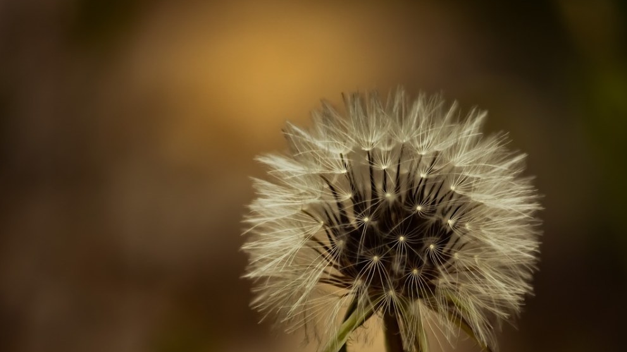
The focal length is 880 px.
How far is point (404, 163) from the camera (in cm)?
12.1
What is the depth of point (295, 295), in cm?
12.0
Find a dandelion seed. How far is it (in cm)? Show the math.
Position in the image: (391, 227)
Opposite edges: (250, 236), (535, 218)
Size in the image = sqrt((535 - 250)^2 + (236 - 218)^2) = 286 px
Actual size ≈ 3.9 cm
Distance = focal length * actual size / size in the image = 880 * 3.9 / 286 = 12.0 cm
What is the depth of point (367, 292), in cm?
11.5
